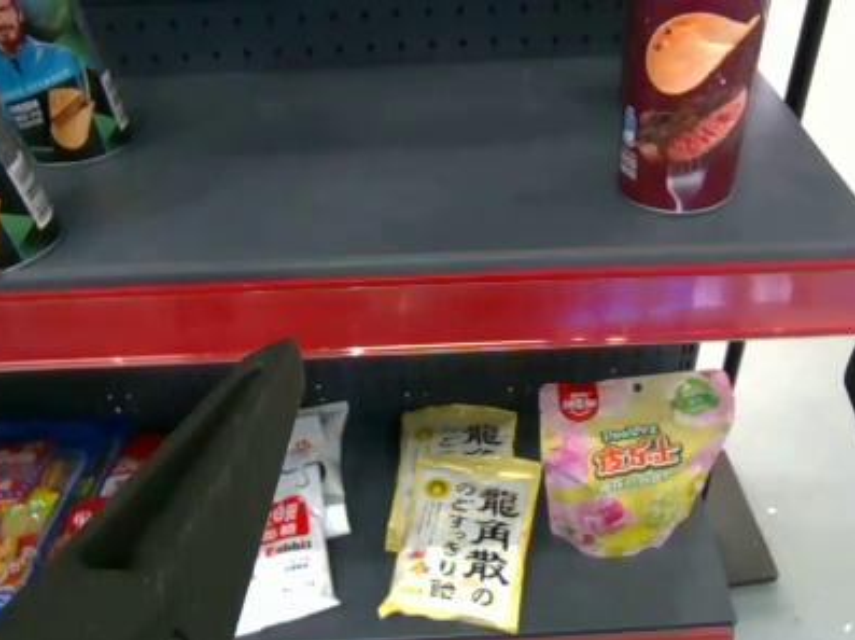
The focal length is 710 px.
Can the hand, opened 200mm, get around the yellow packet @ <459, 563>? Write 1 for yes and 0 for no.
Answer: 1
